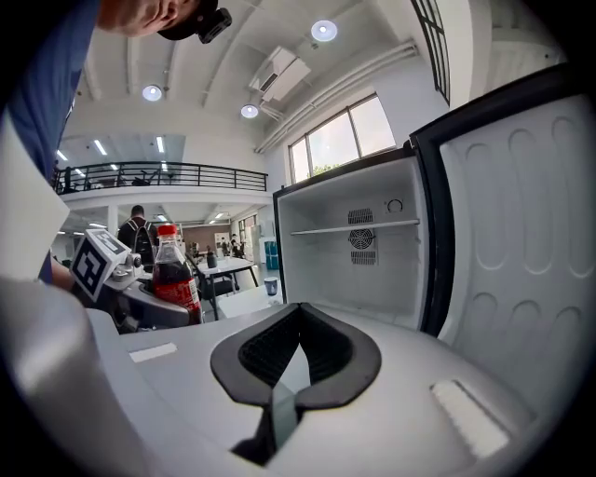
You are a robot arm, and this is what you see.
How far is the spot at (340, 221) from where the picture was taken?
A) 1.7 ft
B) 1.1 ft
A)
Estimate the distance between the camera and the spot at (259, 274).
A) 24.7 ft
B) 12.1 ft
B)
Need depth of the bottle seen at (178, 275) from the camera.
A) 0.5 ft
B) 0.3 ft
A)
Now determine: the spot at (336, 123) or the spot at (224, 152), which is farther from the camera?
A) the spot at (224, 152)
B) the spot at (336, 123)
A)
